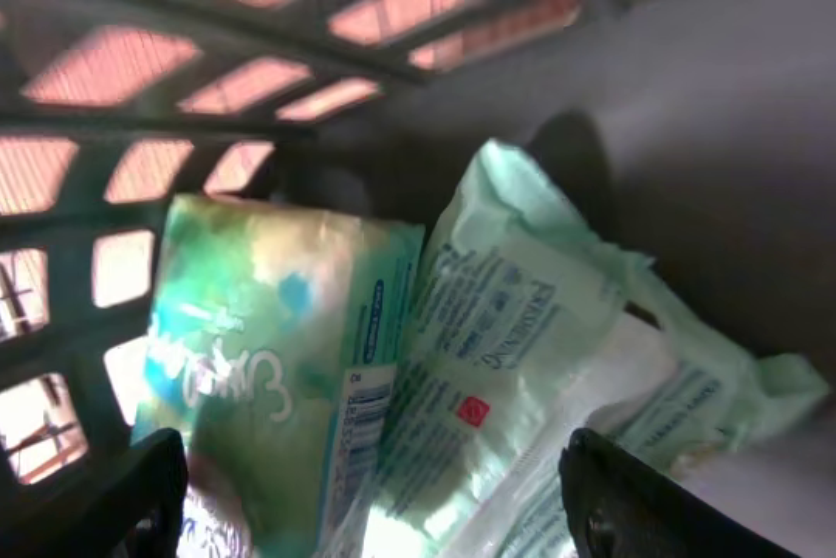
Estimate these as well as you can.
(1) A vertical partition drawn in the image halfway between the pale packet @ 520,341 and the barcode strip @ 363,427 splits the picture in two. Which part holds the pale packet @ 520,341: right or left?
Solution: Right
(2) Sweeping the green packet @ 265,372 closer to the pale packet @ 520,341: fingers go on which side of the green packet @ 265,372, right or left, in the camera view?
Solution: Left
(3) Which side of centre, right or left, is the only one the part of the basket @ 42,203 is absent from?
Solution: Right
